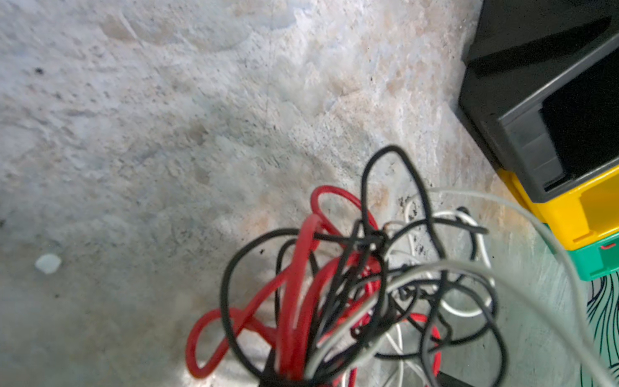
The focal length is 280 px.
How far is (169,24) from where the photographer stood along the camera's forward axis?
0.09m

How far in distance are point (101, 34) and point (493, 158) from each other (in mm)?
284

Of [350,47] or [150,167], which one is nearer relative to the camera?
[150,167]

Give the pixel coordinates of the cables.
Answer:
[356,295]

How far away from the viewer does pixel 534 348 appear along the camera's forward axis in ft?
1.19

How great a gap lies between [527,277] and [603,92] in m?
0.19

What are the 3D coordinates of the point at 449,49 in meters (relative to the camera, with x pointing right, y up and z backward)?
(0.096, 0.093, -0.203)

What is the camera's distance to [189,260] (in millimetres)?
94

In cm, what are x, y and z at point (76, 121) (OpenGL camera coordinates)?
(-6.4, 1.8, -7.3)

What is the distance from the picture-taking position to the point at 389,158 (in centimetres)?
16.4

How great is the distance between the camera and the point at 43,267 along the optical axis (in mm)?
69

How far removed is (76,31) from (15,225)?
0.05m

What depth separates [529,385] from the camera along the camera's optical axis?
35.5 centimetres

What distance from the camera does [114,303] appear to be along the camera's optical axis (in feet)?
0.26

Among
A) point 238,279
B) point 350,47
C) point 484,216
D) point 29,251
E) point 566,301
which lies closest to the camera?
point 29,251

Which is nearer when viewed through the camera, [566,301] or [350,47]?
[350,47]

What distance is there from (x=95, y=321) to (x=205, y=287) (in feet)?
0.11

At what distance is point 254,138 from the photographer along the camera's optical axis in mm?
109
